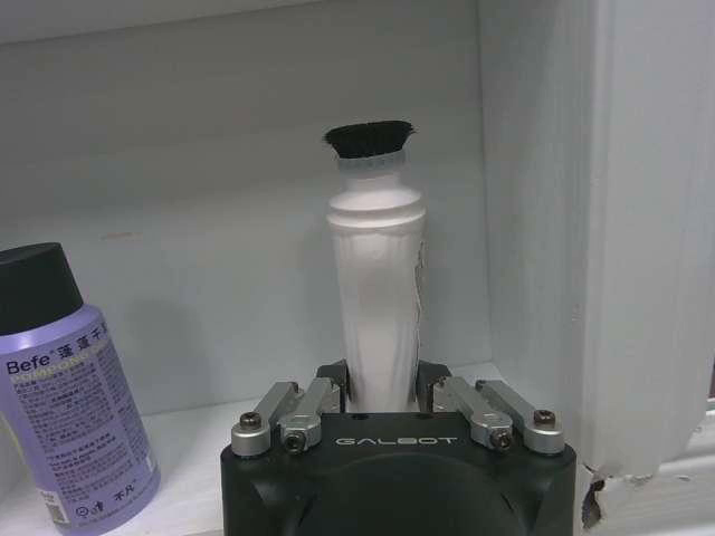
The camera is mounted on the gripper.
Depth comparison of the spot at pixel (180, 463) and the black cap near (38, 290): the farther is the spot at pixel (180, 463).
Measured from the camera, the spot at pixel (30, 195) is 221mm away.
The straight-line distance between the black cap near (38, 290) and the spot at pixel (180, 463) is 112mm.
